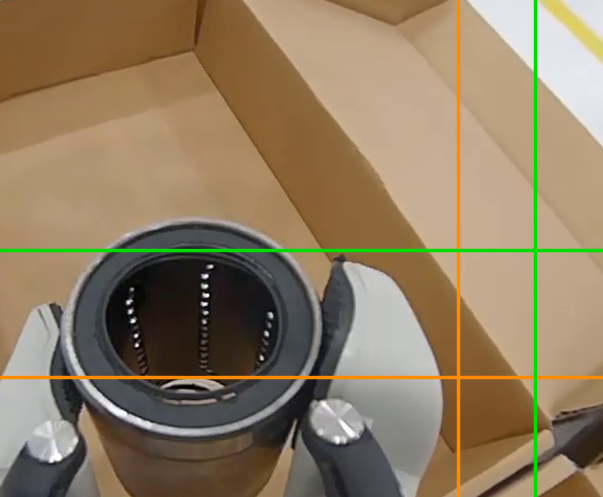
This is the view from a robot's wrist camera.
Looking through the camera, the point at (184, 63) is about 36.7cm away.
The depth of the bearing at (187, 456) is 9.7cm.
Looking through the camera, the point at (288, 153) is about 31.8cm away.
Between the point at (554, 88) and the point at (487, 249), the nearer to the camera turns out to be the point at (487, 249).
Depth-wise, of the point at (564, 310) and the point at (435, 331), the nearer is the point at (435, 331).
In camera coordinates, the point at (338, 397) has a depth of 10.1cm.
